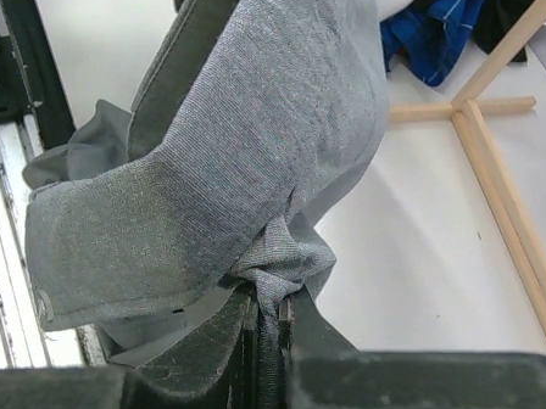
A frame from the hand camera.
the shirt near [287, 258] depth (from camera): 12.2cm
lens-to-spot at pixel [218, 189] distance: 11.5cm
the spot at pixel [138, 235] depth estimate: 12.2cm
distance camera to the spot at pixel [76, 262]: 13.8cm
